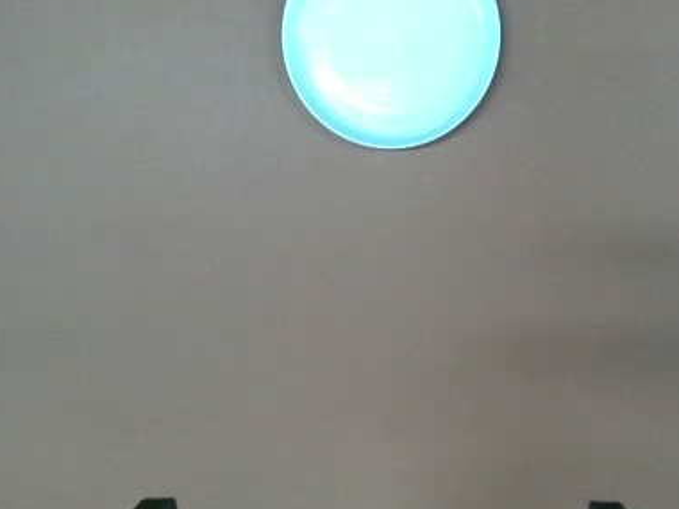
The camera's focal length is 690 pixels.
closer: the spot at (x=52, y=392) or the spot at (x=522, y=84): the spot at (x=522, y=84)
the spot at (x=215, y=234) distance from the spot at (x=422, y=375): 23.4cm
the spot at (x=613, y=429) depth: 62.4cm
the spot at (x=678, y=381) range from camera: 60.7cm
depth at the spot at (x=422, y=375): 64.8cm
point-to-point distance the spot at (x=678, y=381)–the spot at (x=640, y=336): 5.7cm
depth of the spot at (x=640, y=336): 60.7cm
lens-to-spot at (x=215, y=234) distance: 66.1cm
